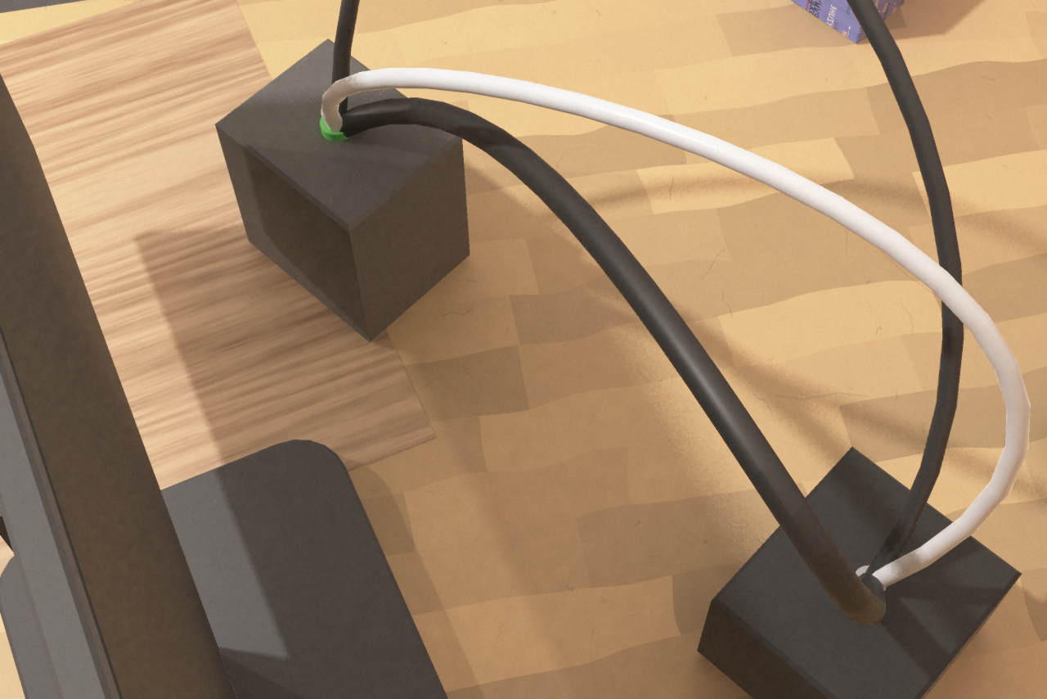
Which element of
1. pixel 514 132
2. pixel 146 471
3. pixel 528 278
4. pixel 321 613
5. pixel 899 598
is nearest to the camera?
pixel 146 471

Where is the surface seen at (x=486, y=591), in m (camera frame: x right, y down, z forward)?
(-0.017, 0.112, 0.691)

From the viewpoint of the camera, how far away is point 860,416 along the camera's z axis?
73.6 centimetres

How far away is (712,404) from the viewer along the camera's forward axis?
482 mm

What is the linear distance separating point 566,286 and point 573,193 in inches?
8.97

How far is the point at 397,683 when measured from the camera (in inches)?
25.90

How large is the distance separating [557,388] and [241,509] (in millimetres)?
166

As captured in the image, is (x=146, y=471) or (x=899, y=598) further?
(x=899, y=598)

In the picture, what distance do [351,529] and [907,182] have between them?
1.172ft

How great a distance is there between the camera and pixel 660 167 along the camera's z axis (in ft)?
2.678

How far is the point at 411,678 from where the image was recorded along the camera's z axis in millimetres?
659

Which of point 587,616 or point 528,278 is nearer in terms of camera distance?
point 587,616

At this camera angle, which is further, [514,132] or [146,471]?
[514,132]

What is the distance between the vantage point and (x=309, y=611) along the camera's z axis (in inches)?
26.59

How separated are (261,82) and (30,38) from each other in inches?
5.58

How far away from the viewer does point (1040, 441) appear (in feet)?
2.391

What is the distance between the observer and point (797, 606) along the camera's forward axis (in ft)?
2.021

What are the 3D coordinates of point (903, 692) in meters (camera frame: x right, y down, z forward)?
(0.153, 0.138, 0.597)

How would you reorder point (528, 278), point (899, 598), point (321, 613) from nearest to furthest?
1. point (899, 598)
2. point (321, 613)
3. point (528, 278)

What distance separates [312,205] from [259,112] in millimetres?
59

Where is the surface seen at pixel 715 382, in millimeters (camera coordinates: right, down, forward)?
(62, 11, 484)

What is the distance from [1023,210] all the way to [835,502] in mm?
252

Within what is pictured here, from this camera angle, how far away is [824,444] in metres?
0.729
